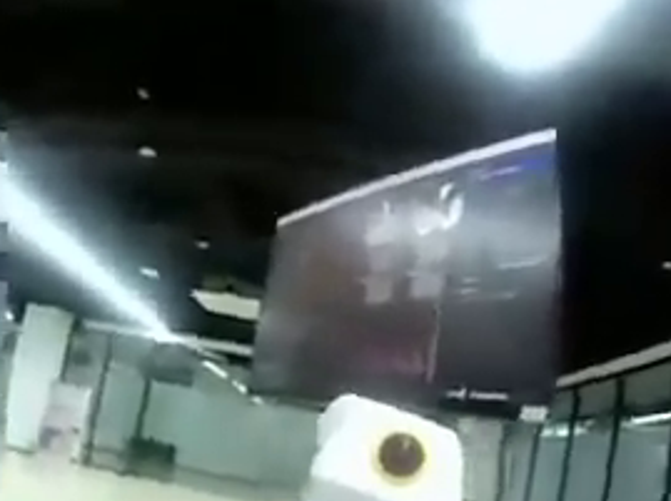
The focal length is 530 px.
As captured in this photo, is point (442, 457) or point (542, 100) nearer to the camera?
point (442, 457)

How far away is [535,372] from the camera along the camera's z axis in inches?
19.63

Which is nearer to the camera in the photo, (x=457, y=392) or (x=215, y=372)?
(x=457, y=392)

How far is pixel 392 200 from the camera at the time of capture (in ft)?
2.502

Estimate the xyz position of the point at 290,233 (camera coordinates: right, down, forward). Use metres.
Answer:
(-0.081, -0.033, 0.954)

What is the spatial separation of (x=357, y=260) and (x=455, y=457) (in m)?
0.552

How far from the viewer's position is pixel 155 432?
450.7 cm

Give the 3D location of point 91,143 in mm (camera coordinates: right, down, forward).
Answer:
(-1441, -710, 2888)

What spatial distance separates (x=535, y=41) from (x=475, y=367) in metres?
1.424

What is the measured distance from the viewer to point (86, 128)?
2759 millimetres

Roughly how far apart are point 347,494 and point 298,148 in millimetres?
2561

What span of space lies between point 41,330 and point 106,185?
93.32 inches

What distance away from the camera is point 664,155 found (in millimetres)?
2020

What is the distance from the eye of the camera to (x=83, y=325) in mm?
4797

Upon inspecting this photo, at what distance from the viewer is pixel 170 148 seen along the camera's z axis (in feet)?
9.351

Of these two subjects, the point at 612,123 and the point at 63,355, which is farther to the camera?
the point at 63,355

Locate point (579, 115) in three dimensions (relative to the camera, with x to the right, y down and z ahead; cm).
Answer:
(100.4, -62.1, 202.3)

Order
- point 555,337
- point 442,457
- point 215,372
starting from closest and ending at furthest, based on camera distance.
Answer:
point 442,457 < point 555,337 < point 215,372

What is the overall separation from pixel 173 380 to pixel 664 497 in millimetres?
4437

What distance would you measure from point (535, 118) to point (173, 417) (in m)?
4.000

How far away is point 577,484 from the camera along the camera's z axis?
4301 mm

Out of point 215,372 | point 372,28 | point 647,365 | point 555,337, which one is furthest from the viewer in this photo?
point 215,372

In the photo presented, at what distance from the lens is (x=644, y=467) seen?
3.580 meters
